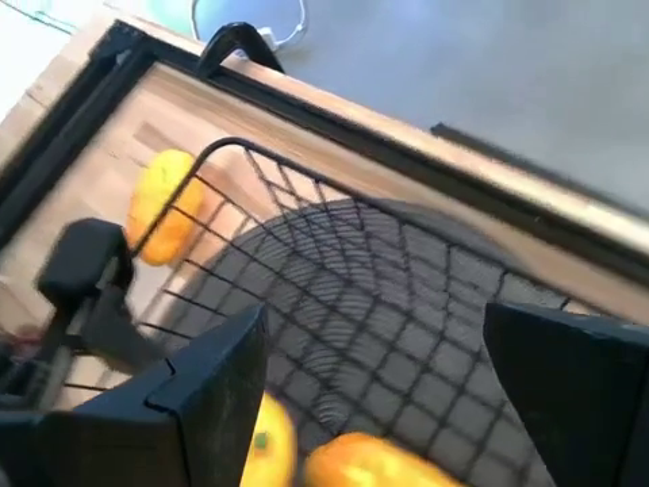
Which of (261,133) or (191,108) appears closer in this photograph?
(261,133)

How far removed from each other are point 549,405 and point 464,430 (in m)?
0.243

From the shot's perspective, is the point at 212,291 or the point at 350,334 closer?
the point at 350,334

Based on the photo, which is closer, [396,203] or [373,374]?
[373,374]

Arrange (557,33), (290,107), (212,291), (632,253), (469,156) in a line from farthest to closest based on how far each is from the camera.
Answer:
(557,33) → (290,107) → (212,291) → (469,156) → (632,253)

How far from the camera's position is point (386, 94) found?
148.2 centimetres

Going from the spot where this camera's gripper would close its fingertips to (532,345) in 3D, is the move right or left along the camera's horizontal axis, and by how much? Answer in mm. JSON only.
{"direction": "right", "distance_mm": 26}

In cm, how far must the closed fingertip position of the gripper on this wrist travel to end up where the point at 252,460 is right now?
18.8

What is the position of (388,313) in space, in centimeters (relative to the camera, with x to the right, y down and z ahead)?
(5.0, 5.4, 34.0)

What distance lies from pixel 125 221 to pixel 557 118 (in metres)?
1.231

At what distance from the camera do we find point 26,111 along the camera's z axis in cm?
57.5

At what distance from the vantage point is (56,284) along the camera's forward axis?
0.209 m

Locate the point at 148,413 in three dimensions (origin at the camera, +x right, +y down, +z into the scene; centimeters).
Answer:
(-2.3, 2.2, 5.7)

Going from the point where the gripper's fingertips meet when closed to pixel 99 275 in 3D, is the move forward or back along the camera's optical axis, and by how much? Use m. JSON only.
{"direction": "forward", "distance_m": 0.106}

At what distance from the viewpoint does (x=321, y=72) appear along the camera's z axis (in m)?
1.611

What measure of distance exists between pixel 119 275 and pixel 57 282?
0.094ft

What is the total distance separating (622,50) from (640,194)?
1.556 feet

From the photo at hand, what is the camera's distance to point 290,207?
40.5 cm

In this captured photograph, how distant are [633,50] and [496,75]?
14.98 inches

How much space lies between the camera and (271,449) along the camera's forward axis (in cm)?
25.9

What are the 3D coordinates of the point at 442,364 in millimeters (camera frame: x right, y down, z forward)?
(86, 87, 313)

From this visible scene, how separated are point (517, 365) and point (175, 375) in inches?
2.60

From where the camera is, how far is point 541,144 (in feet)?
4.048

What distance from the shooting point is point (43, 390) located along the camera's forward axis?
0.196 metres

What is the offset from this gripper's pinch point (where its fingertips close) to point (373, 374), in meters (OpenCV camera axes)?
(0.023, 0.079, 0.219)

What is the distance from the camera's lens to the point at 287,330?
362 millimetres

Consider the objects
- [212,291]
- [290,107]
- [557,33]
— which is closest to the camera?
[212,291]
